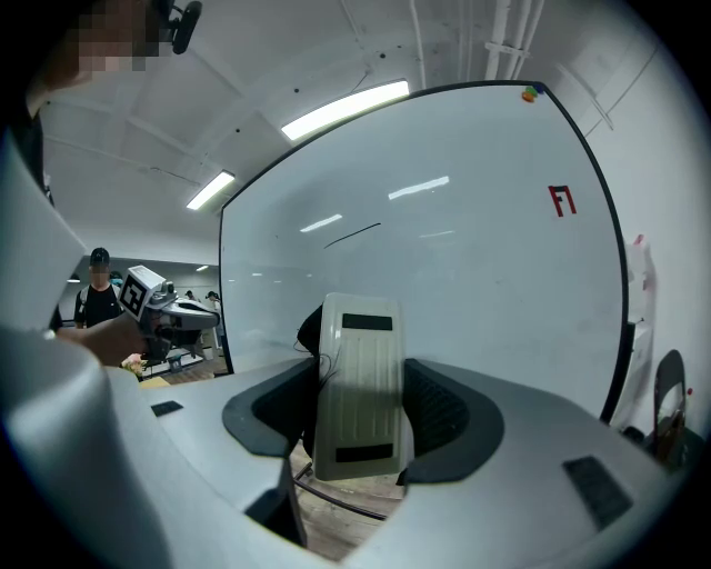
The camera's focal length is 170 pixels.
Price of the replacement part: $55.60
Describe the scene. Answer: A gripper holds a cream, ribbed object with two dark strips in front of a large whiteboard. The whiteboard has a dark line and a red and black mark on it. People and another device with a black-and-white marker are on the left, under a white ceiling with bright lights.
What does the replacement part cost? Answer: The replacement part costs $55.60.
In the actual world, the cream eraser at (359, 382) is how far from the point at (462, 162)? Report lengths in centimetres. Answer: 37.3
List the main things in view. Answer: Whiteboard, gripper jaws, cream object, people, ceiling lights, chair
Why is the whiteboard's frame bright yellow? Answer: It isn't; the frame is black.
